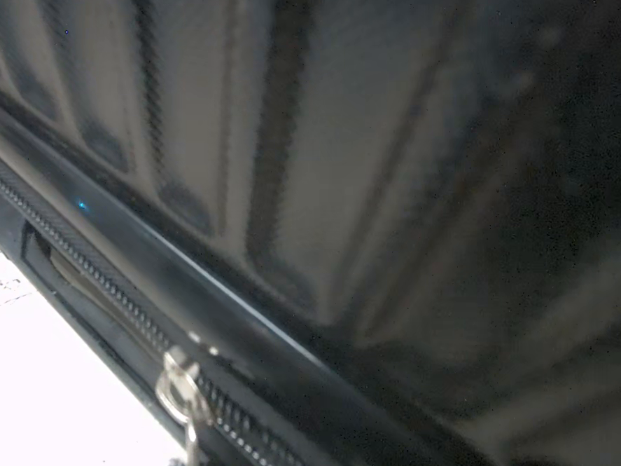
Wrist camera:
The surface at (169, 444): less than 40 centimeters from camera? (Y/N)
Y
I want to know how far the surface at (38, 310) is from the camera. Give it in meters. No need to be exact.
0.21 meters
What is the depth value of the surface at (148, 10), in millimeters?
57 millimeters
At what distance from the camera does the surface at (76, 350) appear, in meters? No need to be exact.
0.20 meters
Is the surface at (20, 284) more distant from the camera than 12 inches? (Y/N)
N
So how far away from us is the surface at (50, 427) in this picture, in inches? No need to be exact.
7 inches
